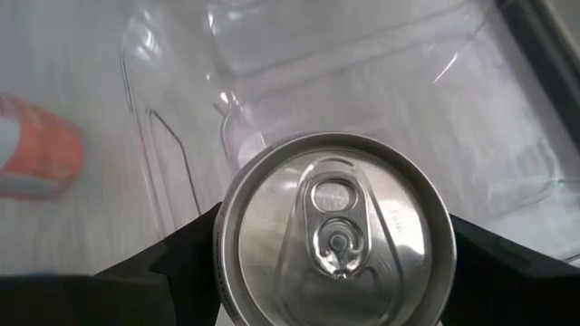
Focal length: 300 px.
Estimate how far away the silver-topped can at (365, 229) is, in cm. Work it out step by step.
Physical size ≈ 5.9 cm
Opposite edges: (215, 229), (451, 229)
Size in pixels = 451 − 215 = 236 px
Depth = focal length × physical size / size in pixels = 300 × 5.9 / 236 = 7.5 cm
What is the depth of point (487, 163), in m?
0.219
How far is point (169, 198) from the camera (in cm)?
22.3
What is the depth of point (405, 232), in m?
0.075
